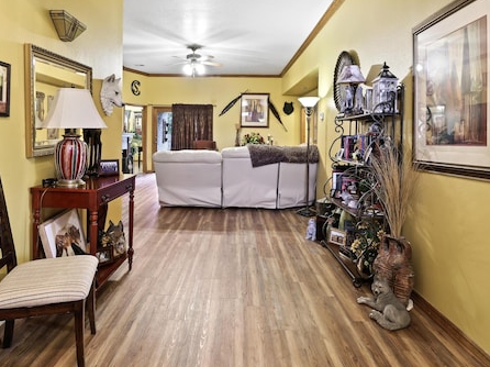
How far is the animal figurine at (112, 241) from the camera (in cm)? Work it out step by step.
Edges: (110, 220), (110, 257)
Physical size ~ 30.1 cm
Size in pixels = 257 - 220 = 37 px
Focal length ~ 310 px
Depth = focal length * physical size / size in pixels = 310 * 30.1 / 37 = 252.2 cm
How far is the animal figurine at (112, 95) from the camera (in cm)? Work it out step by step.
Edges: (107, 75), (111, 114)
Physical size ~ 36.0 cm
Size in pixels = sqrt((111 - 107)**2 + (114 - 75)**2) = 39 px
Depth = focal length * physical size / size in pixels = 310 * 36.0 / 39 = 286.2 cm
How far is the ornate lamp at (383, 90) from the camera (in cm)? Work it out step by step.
Edges: (385, 61), (379, 113)
Physical size ~ 38.0 cm
Size in pixels = sqrt((385 - 379)**2 + (113 - 61)**2) = 52 px
Depth = focal length * physical size / size in pixels = 310 * 38.0 / 52 = 226.5 cm
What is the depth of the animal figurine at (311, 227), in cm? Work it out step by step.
Edges: (312, 217), (311, 241)
Physical size ~ 27.1 cm
Size in pixels = sqrt((312 - 311)**2 + (241 - 217)**2) = 24 px
Depth = focal length * physical size / size in pixels = 310 * 27.1 / 24 = 350.0 cm
